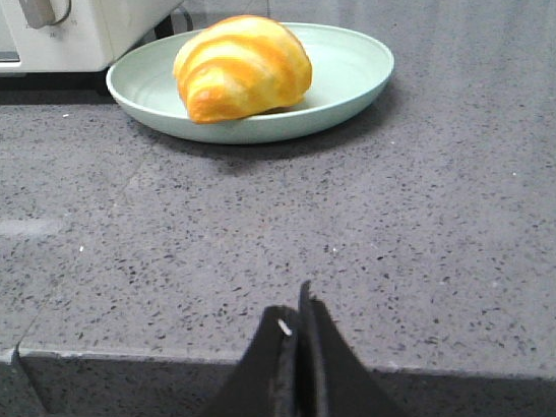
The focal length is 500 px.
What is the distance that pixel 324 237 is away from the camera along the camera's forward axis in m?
0.227

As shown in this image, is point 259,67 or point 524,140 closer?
point 259,67

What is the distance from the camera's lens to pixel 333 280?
0.669ft

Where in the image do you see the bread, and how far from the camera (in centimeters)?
(241, 67), 26.3 centimeters

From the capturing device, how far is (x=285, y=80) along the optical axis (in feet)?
0.924

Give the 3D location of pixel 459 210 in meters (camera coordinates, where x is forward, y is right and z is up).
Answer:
(0.238, 0.087, -0.001)

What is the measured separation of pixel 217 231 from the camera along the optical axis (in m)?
0.236

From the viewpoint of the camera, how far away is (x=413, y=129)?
31.1 centimetres

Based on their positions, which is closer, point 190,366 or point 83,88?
point 190,366

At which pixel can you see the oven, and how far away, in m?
(77, 15), 0.329 m

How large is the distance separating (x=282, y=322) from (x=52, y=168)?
240mm

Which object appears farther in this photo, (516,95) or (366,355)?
(516,95)

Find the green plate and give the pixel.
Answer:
[356, 70]

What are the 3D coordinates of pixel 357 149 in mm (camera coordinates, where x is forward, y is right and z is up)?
(295, 47, 35)

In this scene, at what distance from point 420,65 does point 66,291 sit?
0.322m

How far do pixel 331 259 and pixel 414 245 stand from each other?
0.122ft

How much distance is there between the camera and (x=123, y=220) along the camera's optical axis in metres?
0.248

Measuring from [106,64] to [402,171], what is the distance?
0.218 meters

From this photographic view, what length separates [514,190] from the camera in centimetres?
25.0

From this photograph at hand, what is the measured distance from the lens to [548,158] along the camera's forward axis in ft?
0.896
